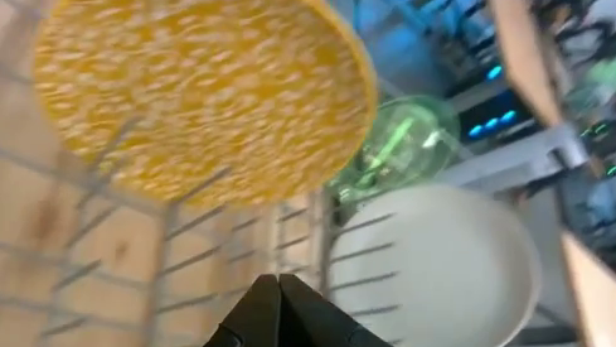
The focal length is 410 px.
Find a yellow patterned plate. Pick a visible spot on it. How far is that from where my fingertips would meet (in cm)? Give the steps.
Where the fingertips would meet: at (290, 292), depth ≈ 10.9 cm
Yellow patterned plate: at (242, 78), depth ≈ 25.6 cm
Forward = object depth - fingertip depth = 25.6 - 10.9 = 14.7 cm
Right of the fingertips ≈ -1.6 cm
Down from the fingertips ≈ -10.8 cm
Straight-line distance = √(forward² + right² + down²) = √(14.7² + (-1.6)² + (-10.8)²) = 18.3 cm
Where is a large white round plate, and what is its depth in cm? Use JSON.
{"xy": [460, 293], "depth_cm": 40.5}
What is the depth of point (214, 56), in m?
0.24
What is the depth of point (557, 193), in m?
4.43
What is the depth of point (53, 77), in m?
0.25
